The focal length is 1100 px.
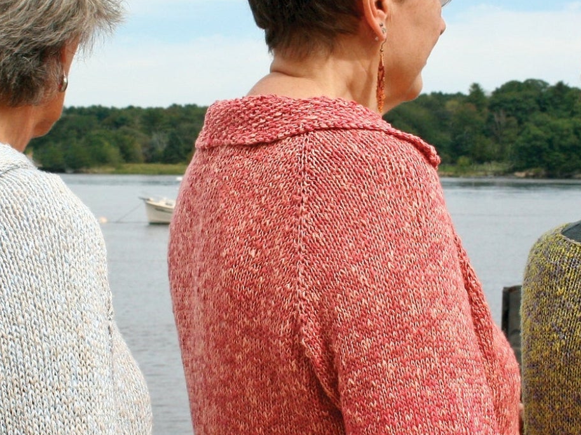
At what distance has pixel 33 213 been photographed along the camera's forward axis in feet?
4.02

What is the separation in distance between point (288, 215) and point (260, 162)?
98 millimetres

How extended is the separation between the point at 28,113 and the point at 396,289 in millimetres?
520

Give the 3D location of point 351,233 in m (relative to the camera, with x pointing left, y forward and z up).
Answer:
(-0.07, 1.27, -0.02)

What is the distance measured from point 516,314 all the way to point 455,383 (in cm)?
133

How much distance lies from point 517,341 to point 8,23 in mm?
1614

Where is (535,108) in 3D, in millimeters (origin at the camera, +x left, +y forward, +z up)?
(-11068, 49297, 4909)

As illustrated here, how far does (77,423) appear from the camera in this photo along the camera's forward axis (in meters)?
1.20

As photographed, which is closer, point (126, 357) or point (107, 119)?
point (126, 357)

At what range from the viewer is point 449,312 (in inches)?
50.1

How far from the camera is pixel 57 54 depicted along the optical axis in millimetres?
1394

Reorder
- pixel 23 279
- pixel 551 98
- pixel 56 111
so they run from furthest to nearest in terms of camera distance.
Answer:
1. pixel 551 98
2. pixel 56 111
3. pixel 23 279

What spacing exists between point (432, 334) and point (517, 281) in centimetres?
3353

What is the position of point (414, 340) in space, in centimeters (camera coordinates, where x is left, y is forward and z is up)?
(-14, 124, -14)

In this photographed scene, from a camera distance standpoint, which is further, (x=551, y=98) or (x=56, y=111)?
(x=551, y=98)

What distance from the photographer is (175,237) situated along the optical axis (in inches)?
62.7

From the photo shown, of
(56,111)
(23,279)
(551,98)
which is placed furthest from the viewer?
(551,98)

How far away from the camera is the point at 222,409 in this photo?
4.59ft

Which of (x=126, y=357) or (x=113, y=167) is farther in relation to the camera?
(x=113, y=167)

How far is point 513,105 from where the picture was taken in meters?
47.5

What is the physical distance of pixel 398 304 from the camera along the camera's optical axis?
1.25m

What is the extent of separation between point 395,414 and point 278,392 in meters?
0.16

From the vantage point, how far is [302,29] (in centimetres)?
152
